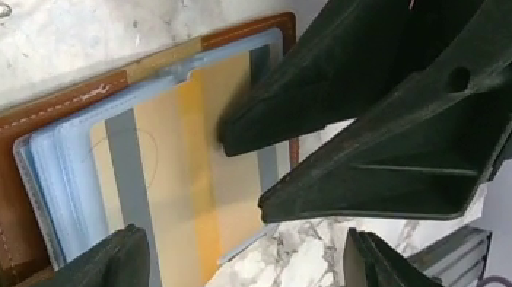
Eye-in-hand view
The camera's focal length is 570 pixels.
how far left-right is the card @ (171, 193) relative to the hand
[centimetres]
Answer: 2.9 centimetres left.
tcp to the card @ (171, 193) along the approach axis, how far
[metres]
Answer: 0.045 metres.
